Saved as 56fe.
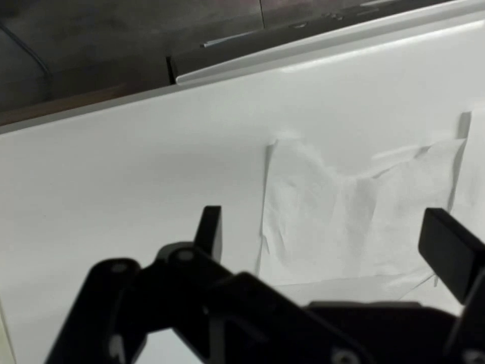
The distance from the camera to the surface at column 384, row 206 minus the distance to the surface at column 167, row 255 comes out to 297 mm.
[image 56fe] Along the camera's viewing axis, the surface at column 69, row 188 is 348 mm out.
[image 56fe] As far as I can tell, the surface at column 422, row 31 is 365 mm from the camera.
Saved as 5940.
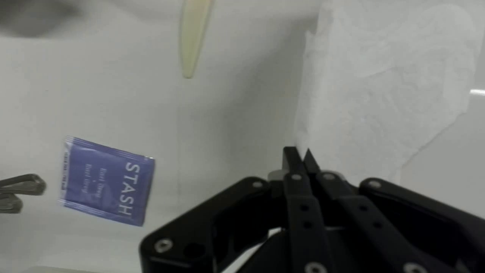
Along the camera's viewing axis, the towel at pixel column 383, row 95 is 195 mm out.
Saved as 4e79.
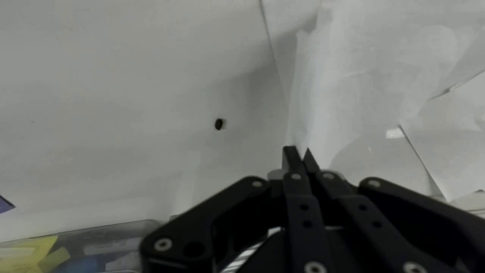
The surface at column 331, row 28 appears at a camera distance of 184 mm.
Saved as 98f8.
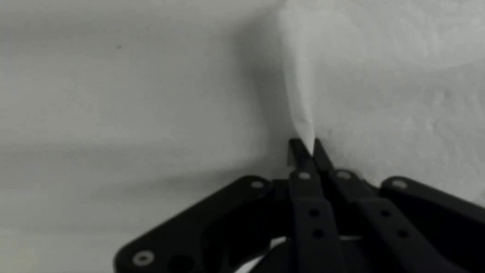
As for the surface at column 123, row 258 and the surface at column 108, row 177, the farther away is the surface at column 108, row 177.
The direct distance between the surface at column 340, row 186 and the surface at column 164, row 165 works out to 93 mm.
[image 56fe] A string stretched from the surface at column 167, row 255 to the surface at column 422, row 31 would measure 364 mm.
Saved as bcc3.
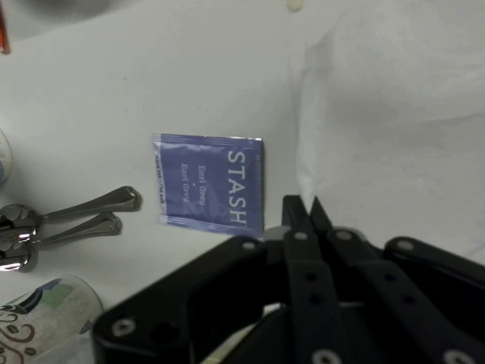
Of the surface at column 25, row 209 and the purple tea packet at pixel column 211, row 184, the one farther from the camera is the surface at column 25, row 209.
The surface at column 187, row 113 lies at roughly 236 mm from the camera.
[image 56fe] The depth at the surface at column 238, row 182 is 383 mm.
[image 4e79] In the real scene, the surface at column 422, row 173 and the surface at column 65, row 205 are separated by 368 mm, point to point.
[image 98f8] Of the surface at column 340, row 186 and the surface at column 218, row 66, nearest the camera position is the surface at column 340, row 186.
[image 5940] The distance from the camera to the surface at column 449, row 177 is 205 mm.
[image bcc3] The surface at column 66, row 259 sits 335 mm from the camera.
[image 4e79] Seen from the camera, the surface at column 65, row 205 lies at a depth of 305 mm.
